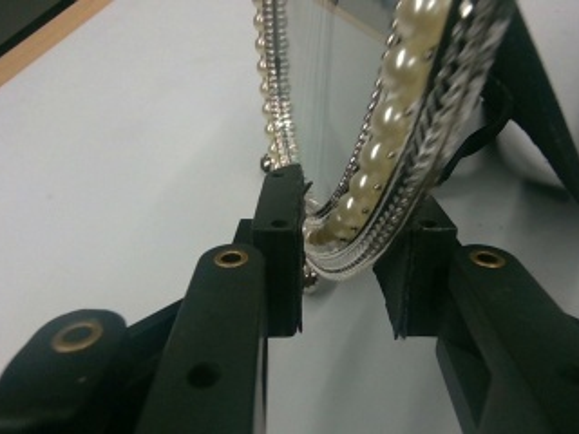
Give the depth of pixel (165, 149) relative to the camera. 20.1 centimetres.
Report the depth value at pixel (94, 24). 31.5 centimetres.
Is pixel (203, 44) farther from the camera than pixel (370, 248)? Yes.
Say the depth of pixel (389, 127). 6.5 centimetres.
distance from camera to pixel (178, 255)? 16.1 centimetres.
